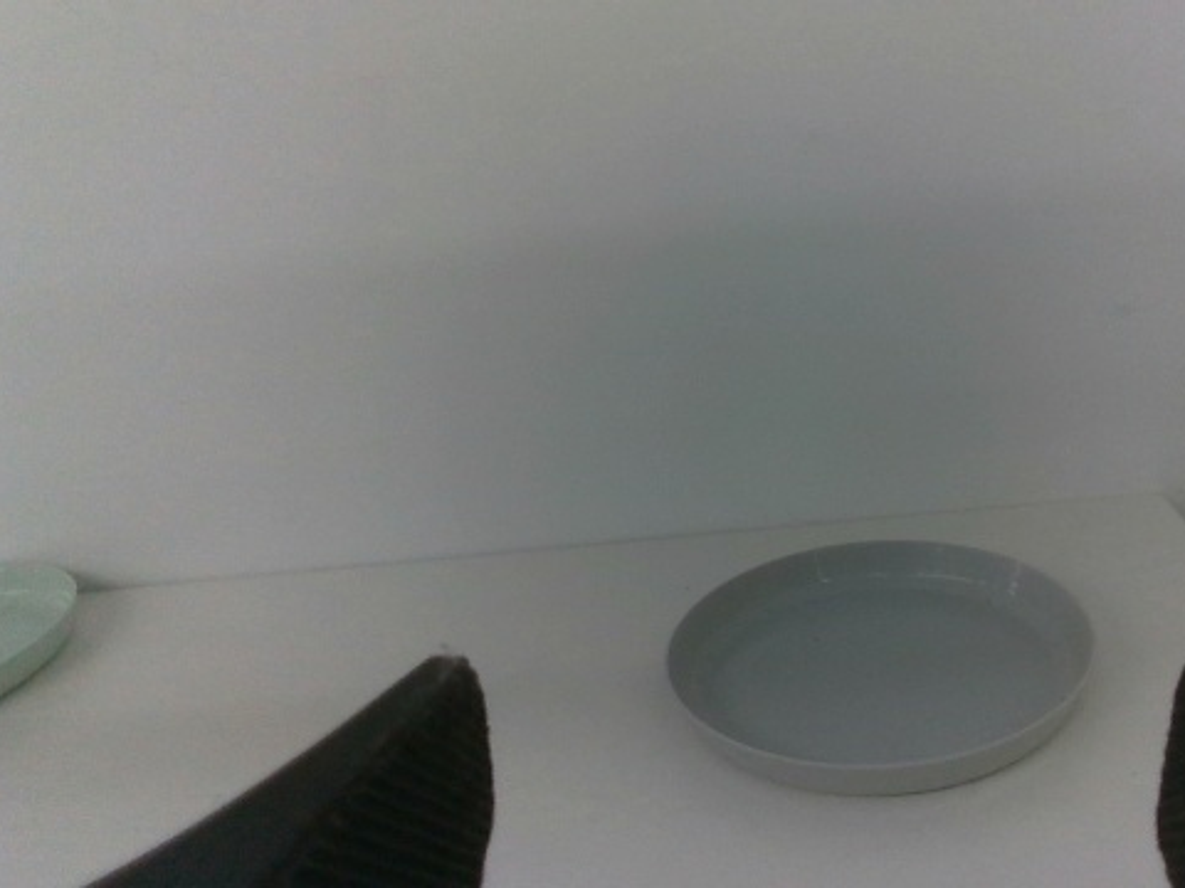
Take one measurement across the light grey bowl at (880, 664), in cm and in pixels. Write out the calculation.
True size ≈ 18.1 cm
Edge pixels: (667, 667), (1087, 667)
Size in pixels = 1087 - 667 = 420 px
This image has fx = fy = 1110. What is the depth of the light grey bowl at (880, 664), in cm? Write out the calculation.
Depth = focal length × true size / size in pixels = 1110 × 18.1 / 420 = 47.8 cm
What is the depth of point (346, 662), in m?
0.567
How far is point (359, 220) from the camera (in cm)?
59.5
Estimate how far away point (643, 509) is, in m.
0.654
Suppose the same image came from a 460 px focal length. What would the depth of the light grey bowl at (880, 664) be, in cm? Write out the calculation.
Depth = focal length × true size / size in pixels = 460 × 18.1 / 420 = 19.8 cm
